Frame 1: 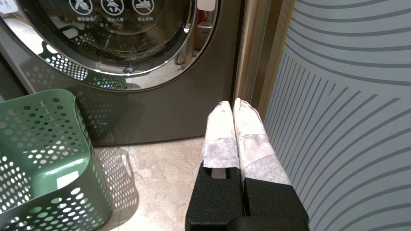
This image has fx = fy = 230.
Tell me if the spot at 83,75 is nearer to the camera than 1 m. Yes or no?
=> yes
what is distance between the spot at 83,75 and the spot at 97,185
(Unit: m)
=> Straight line: 0.315 m.
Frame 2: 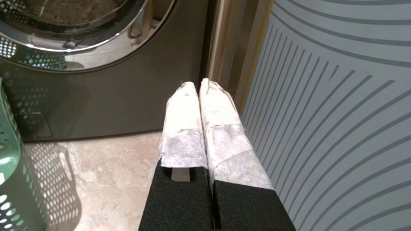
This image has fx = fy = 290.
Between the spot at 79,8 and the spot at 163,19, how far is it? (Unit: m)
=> 0.181 m or so.
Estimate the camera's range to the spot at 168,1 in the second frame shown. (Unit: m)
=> It's about 0.613 m away.
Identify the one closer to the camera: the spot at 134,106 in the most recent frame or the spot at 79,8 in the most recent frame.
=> Going with the spot at 79,8 in the most recent frame.
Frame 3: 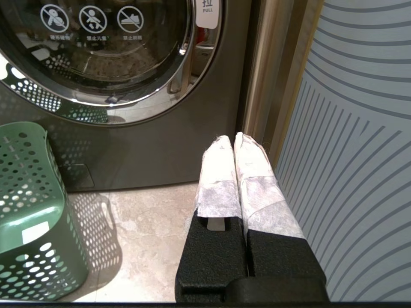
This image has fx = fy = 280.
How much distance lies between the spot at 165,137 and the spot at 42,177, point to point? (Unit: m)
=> It's about 0.370 m.
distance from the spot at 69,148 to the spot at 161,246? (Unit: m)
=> My estimate is 0.373 m.
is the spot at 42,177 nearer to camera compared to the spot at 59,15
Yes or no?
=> no
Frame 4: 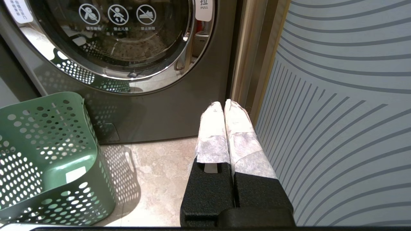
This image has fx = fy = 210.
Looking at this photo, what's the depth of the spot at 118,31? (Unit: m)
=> I'd estimate 0.572 m.
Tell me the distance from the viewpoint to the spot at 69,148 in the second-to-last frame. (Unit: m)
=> I'd say 0.765 m.
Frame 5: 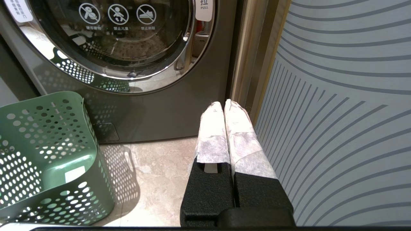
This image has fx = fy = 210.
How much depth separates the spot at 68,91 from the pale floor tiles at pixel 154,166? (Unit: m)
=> Estimated 0.151 m.
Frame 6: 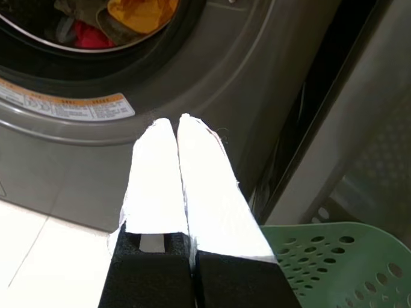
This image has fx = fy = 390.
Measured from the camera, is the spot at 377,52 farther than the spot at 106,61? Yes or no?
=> no
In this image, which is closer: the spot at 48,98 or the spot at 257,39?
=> The closer one is the spot at 257,39.
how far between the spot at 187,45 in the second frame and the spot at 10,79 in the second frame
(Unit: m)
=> approx 0.447 m
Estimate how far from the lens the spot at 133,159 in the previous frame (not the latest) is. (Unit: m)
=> Looks like 0.847 m.
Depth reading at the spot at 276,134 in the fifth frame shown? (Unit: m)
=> Its depth is about 0.340 m.
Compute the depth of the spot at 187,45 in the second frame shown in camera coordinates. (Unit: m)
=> I'd estimate 0.721 m.
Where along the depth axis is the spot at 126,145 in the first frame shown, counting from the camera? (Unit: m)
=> It's roughly 0.905 m from the lens.
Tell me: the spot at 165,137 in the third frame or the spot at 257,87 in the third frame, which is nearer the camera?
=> The closer one is the spot at 257,87 in the third frame.
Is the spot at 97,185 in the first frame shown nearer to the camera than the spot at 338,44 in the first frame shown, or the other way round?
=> The spot at 338,44 in the first frame shown is closer to the camera.
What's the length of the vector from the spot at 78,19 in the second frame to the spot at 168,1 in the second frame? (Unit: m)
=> About 0.200 m.
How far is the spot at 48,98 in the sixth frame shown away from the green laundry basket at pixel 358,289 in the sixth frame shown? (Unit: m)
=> Estimated: 0.517 m.
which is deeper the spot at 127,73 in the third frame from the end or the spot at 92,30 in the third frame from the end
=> I think the spot at 127,73 in the third frame from the end.
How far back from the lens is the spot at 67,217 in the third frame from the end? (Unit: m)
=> I'd say 0.549 m.
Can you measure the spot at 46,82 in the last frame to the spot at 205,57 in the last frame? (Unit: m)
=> Close to 0.231 m.
